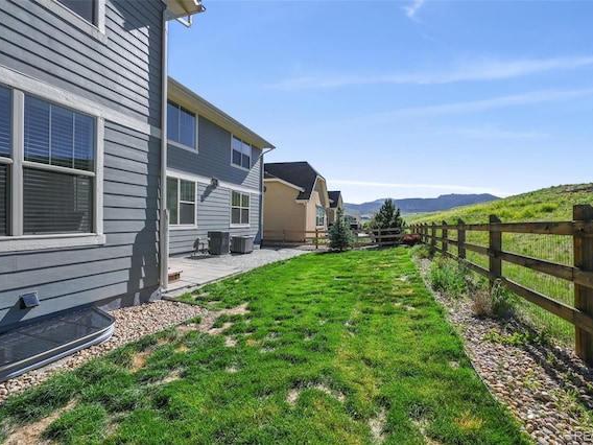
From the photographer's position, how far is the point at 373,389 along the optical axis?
2.47 m

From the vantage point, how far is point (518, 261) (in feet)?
12.5

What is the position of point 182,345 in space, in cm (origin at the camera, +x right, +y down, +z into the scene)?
(-133, 144, 363)

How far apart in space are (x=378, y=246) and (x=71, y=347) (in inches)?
590

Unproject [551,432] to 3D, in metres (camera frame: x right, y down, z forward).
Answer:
(1.61, 1.32, 1.85)

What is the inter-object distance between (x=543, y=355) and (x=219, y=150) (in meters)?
12.2

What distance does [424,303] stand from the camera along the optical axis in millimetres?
4776

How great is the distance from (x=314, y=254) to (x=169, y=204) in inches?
253

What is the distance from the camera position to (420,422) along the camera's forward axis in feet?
6.74

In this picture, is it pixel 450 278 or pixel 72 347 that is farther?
pixel 450 278

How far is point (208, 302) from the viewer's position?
18.2 feet

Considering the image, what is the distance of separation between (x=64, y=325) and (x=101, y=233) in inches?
53.5

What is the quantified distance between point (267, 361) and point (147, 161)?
4244 millimetres

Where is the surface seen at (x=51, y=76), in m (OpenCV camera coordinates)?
(-3.05, -1.82, 3.93)

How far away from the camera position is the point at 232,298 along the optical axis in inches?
224

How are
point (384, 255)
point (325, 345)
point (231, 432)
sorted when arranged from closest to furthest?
point (231, 432) < point (325, 345) < point (384, 255)

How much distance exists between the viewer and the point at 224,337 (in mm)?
3828

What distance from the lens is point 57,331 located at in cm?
364

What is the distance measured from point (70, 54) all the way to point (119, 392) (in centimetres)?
427

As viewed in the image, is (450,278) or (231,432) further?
(450,278)

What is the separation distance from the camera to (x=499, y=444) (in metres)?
1.78

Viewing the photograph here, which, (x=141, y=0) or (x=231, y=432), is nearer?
(x=231, y=432)

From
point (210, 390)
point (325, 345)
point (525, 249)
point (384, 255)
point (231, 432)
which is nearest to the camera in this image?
point (231, 432)
